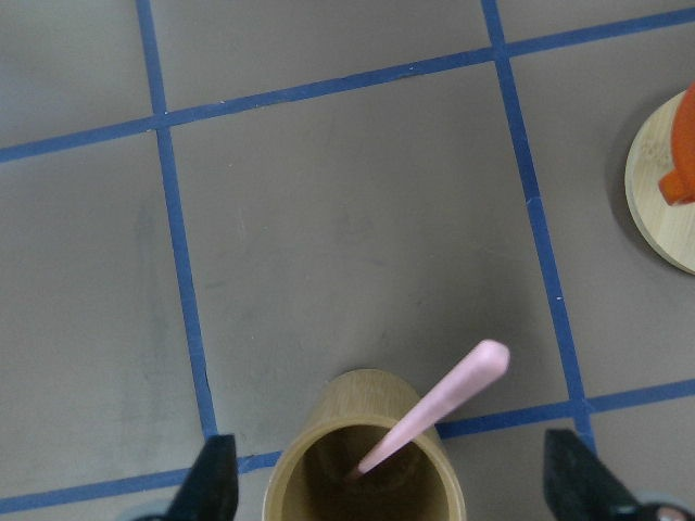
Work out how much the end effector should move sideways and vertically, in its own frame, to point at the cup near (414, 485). Move the gripper 2.5 cm to the right and 8.7 cm down.
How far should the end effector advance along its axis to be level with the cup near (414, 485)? Around 12.3 cm to go.
